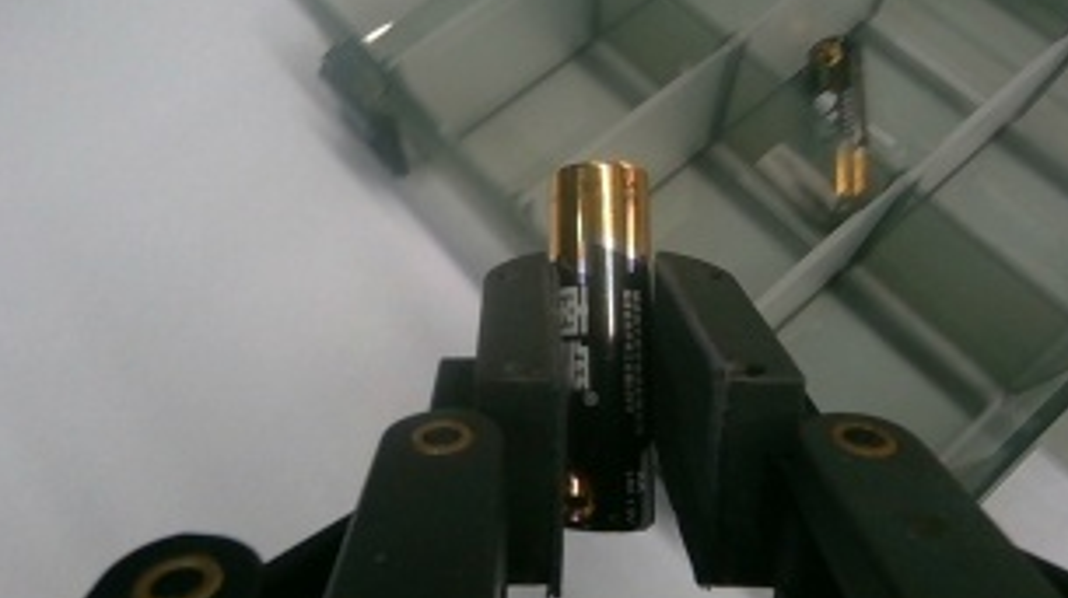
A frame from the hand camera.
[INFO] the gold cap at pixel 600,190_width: 1.2 cm
